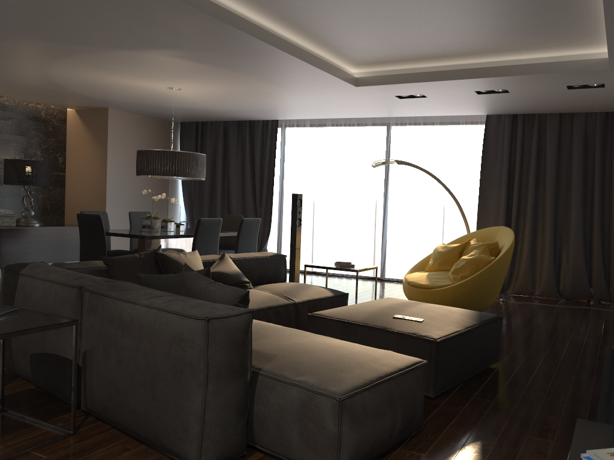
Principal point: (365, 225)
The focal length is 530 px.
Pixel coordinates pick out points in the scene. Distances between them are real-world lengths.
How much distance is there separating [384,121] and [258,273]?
167 inches

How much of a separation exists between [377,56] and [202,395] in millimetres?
4052

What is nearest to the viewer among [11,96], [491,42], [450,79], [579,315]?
[491,42]

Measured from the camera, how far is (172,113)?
830cm

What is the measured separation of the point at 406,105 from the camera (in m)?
6.87

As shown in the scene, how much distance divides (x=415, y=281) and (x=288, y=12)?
2992 millimetres

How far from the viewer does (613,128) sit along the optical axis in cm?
678

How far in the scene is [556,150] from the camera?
7.05 m

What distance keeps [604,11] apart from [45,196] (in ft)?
26.7

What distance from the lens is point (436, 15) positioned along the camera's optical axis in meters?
4.15

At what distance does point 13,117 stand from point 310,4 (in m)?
5.99

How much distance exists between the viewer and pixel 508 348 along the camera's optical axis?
178 inches

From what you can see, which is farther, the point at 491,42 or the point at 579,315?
the point at 579,315

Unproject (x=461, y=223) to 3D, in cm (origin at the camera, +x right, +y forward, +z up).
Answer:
(145, 791, 2)

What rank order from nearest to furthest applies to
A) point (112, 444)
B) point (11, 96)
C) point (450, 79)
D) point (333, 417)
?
1. point (333, 417)
2. point (112, 444)
3. point (450, 79)
4. point (11, 96)

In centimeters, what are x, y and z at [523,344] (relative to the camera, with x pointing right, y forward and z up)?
(140, 467, -106)

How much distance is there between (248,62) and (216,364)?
3.61m

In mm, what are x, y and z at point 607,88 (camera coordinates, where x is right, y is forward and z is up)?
(2520, 5487, 1421)

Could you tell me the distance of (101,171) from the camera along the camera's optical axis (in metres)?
8.10

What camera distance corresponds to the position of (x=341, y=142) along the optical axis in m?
8.57

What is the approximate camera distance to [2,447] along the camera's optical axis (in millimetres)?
2399

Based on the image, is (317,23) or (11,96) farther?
(11,96)
